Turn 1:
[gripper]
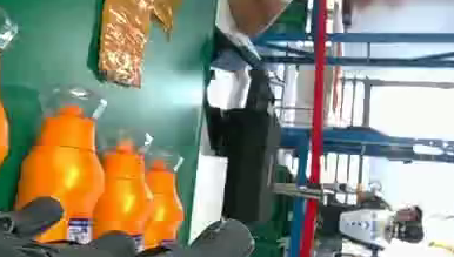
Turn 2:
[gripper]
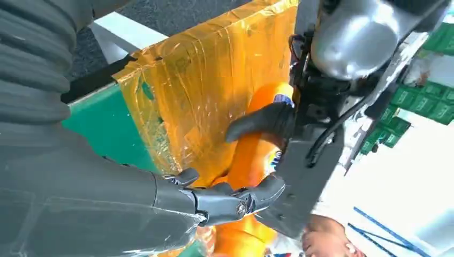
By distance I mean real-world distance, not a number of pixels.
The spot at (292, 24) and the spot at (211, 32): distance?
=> ~19cm
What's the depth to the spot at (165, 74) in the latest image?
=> ~28cm
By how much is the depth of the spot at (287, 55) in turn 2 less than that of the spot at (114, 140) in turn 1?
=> 13cm
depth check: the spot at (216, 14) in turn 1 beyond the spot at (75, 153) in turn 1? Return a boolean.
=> True
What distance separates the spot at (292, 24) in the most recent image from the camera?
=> ~42cm
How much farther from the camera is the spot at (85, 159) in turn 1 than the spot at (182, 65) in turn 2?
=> 16cm
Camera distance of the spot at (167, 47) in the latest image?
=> ~28cm
